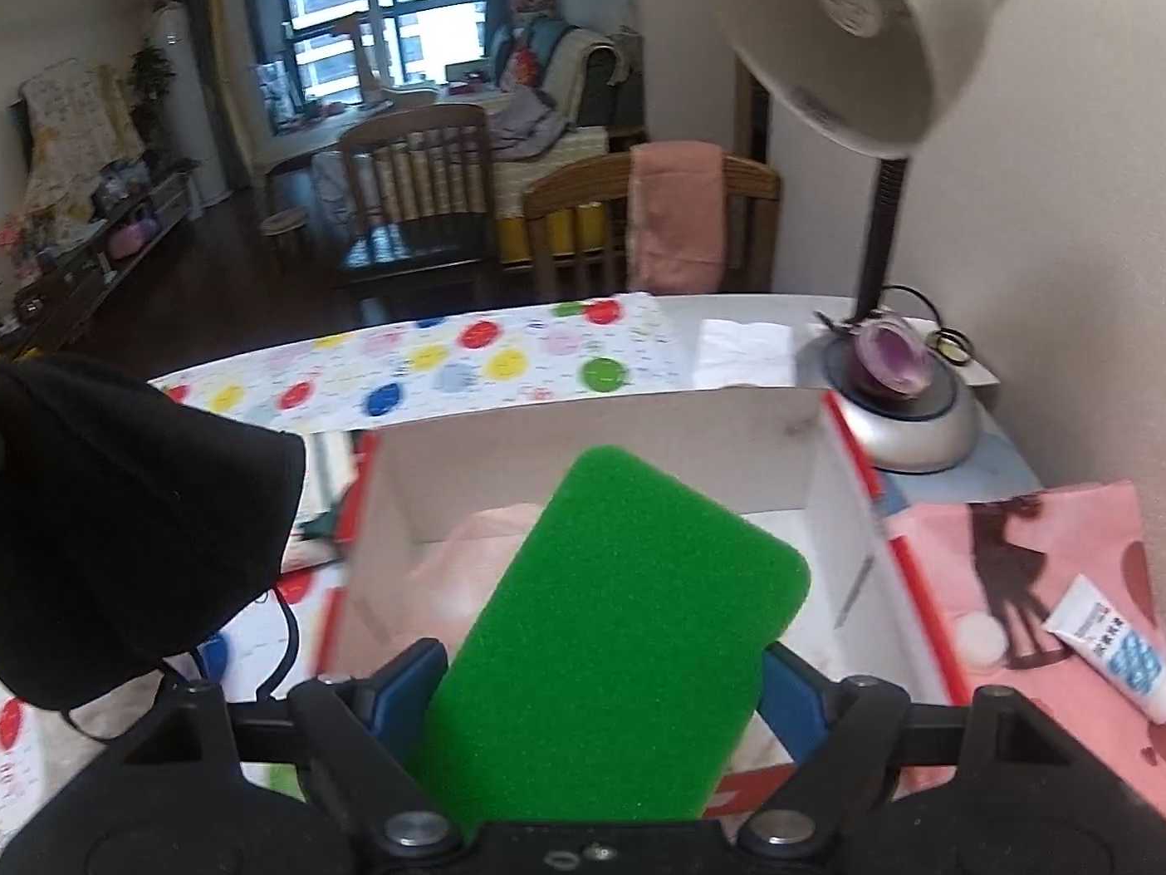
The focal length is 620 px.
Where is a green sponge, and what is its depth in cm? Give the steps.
Location: (616, 646)
Opposite edges: (485, 606), (736, 743)
Size in the image = sqrt((736 - 485)**2 + (743 - 606)**2) = 286 px
Real size ~ 6.4 cm
Distance from the camera = focal length * real size / size in the image = 620 * 6.4 / 286 = 13.9 cm
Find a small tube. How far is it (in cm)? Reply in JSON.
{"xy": [1114, 646], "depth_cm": 28.9}
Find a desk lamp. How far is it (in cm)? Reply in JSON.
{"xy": [890, 180], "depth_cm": 38.0}
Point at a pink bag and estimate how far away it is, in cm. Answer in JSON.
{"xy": [1056, 587], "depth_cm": 33.3}
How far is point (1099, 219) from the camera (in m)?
0.330
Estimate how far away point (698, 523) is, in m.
0.144
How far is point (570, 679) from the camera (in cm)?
13.0
